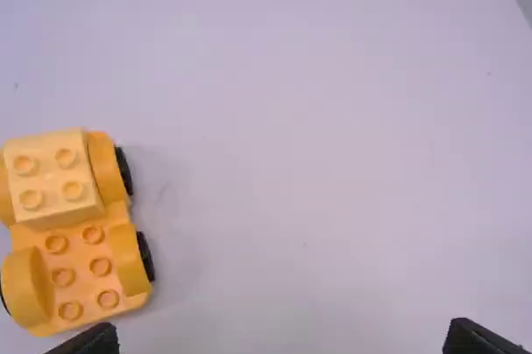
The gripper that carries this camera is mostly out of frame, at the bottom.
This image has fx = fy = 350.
Input: Tell me the along-axis distance from the gripper's tips to the pale yellow block at pixel <54, 180>. Roughly is fine.
Output: The along-axis distance from the fingertips to the pale yellow block at pixel <54, 180> works out to 7 cm.
Input: Left/right offset of the pale yellow block at pixel <54, 180> with respect to the end effector? Roughly is fine.
Output: Compared with the fingertips, the pale yellow block at pixel <54, 180> sits off to the side by 10 cm to the left.
